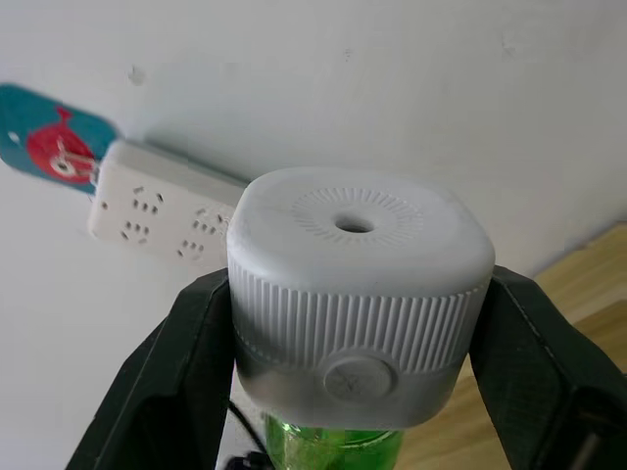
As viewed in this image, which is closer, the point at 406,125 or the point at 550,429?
the point at 550,429

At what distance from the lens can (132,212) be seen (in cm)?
24.2

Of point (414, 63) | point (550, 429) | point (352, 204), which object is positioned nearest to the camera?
point (550, 429)

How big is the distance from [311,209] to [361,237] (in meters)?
0.018

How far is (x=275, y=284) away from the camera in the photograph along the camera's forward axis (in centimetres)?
6.8

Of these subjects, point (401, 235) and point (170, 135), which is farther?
point (170, 135)

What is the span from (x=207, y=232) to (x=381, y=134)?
131 millimetres

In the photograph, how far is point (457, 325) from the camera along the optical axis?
2.89 inches

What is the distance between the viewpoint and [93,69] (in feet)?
0.704

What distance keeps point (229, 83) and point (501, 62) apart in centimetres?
15.7

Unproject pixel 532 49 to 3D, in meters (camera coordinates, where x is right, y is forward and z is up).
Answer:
(0.121, 0.209, 0.102)

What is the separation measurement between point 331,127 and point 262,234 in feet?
0.607

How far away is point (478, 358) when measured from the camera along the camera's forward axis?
8.7 cm

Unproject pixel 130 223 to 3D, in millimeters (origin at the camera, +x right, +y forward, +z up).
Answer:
(-120, 249, 6)

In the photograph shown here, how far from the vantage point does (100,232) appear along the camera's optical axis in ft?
0.823

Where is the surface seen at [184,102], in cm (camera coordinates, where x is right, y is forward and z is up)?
(-8.0, 23.5, 8.1)

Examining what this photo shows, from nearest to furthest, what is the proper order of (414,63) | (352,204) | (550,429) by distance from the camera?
(550,429) → (352,204) → (414,63)

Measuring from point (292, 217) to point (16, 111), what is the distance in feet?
0.780

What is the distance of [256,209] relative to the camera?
0.087 m

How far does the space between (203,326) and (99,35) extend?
204 mm

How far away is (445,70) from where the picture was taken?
0.720 feet

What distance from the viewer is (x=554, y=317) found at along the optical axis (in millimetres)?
69

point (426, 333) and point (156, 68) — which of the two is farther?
point (156, 68)
